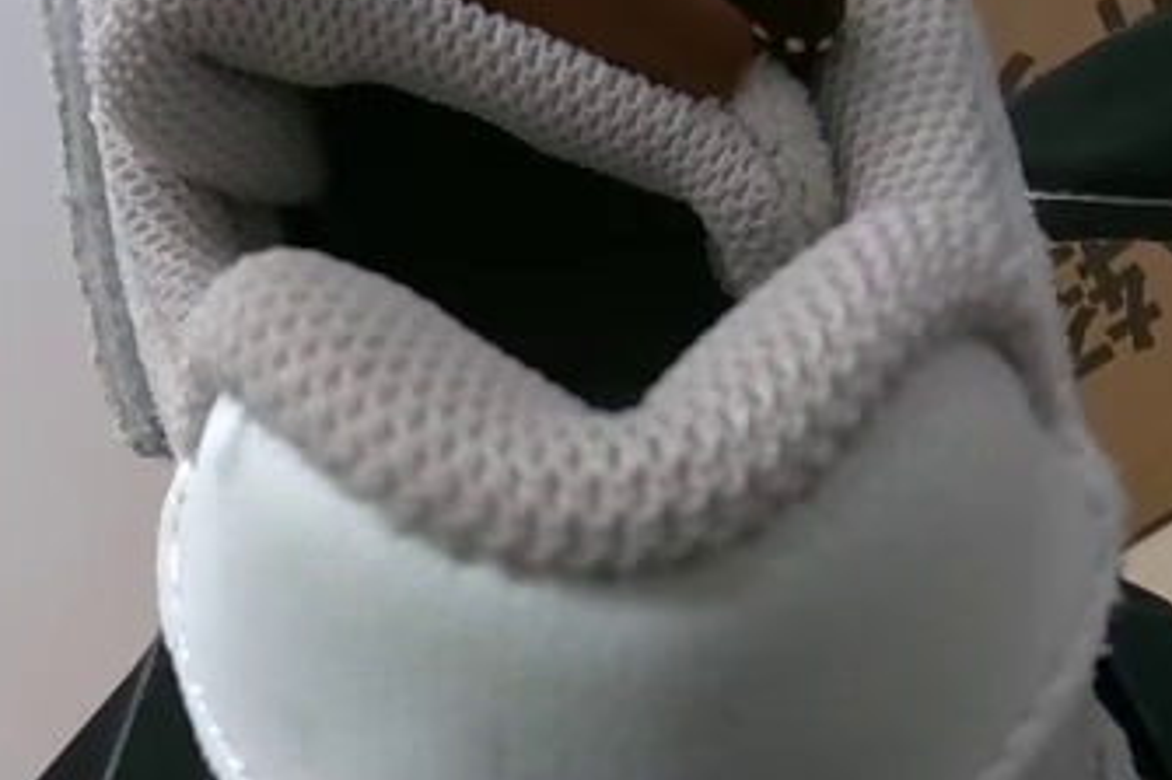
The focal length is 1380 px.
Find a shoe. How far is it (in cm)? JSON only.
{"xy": [659, 582], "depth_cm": 5.4}
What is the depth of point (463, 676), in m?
0.06
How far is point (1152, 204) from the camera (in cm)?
15.1
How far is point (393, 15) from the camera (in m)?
0.06
